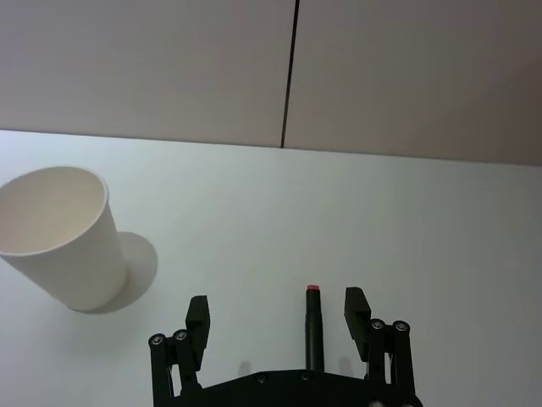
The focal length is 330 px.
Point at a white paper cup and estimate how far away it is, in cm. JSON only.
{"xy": [81, 260], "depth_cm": 24.7}
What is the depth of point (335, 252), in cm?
37.6
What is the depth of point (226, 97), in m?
0.42
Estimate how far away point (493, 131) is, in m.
0.44
